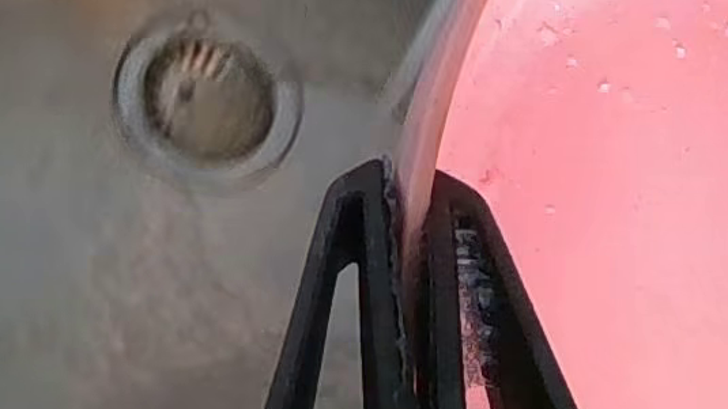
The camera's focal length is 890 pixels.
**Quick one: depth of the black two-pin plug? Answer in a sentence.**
No black two-pin plug in view, so I can't say.

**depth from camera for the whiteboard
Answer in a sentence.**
I can't answer that: there isn't a whiteboard in the photo.

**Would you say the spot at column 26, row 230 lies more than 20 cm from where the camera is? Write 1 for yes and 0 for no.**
1

